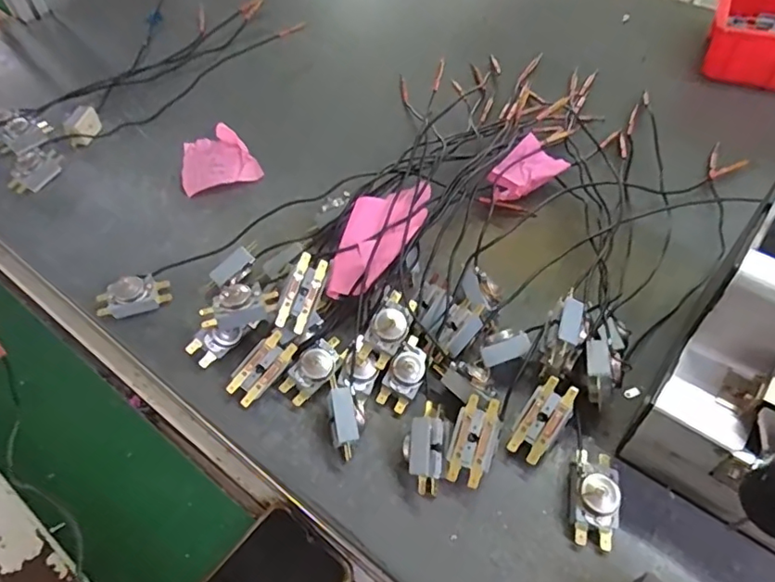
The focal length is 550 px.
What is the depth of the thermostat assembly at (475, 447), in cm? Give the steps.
Opposite edges: (494, 398), (467, 488)
Real span ≈ 6.4 cm
Span in pixels = √((494 − 467)² + (488 − 398)²) = 94 px
Distance = focal length × real span ÷ span in pixels = 550 × 6.4 ÷ 94 = 37.4 cm
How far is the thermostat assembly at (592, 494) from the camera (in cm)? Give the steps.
Opposite edges: (601, 452), (601, 551)
Real span ≈ 6.5 cm
Span in pixels = 551 − 452 = 99 px
Distance = focal length × real span ÷ span in pixels = 550 × 6.5 ÷ 99 = 36.1 cm
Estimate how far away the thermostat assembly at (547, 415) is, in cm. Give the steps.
Opposite edges: (573, 385), (526, 462)
Real span ≈ 6.4 cm
Span in pixels = √((573 − 526)² + (462 − 385)²) = 90 px
Distance = focal length × real span ÷ span in pixels = 550 × 6.4 ÷ 90 = 39.1 cm
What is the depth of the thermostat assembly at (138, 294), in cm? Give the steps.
Opposite edges: (96, 302), (170, 283)
Real span ≈ 6.7 cm
Span in pixels = √((170 − 96)² + (302 − 283)²) = 76 px
Distance = focal length × real span ÷ span in pixels = 550 × 6.7 ÷ 76 = 48.5 cm
